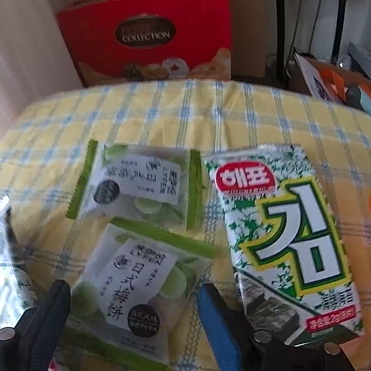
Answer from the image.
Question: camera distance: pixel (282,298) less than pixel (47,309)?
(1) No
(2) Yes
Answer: (1) No

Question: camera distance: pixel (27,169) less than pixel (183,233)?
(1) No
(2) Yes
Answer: (1) No

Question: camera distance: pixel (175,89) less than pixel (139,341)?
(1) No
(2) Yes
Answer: (1) No

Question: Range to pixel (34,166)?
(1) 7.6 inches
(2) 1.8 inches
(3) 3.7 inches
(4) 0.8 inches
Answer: (1) 7.6 inches

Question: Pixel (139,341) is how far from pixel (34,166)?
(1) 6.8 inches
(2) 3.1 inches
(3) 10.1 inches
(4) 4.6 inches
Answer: (1) 6.8 inches

